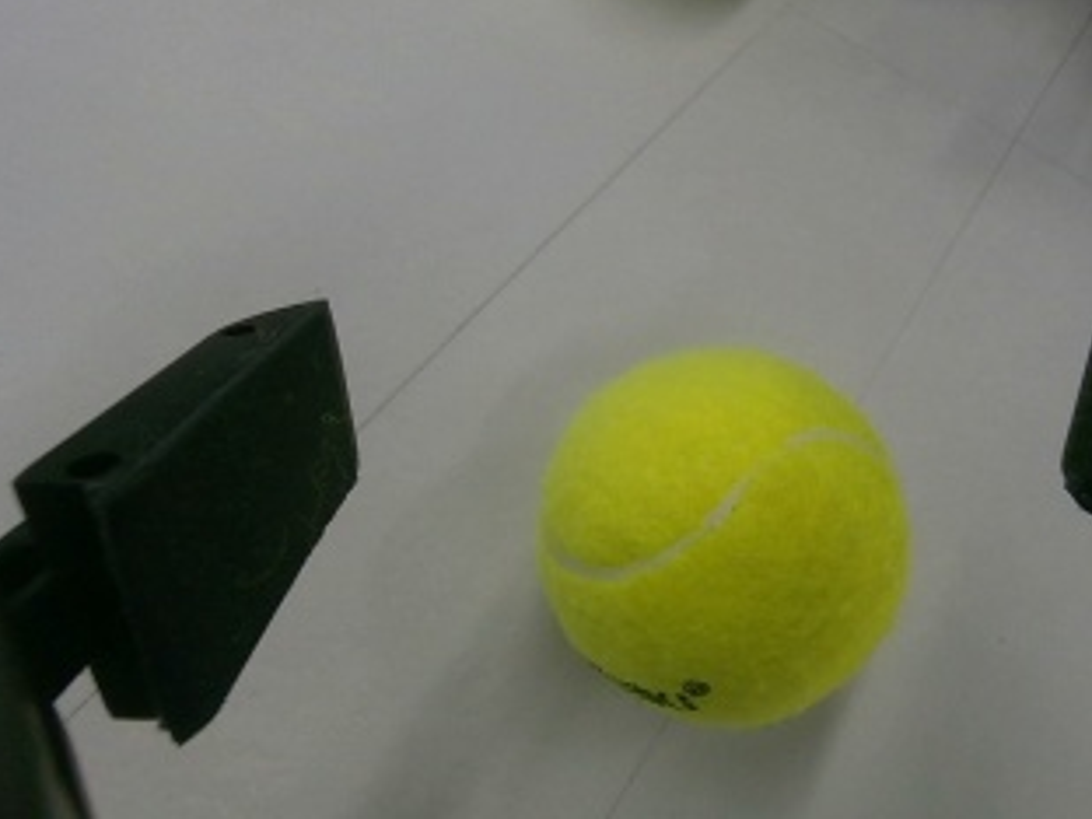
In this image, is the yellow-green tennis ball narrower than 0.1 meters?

Yep

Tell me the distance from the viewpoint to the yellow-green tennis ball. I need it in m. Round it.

0.11

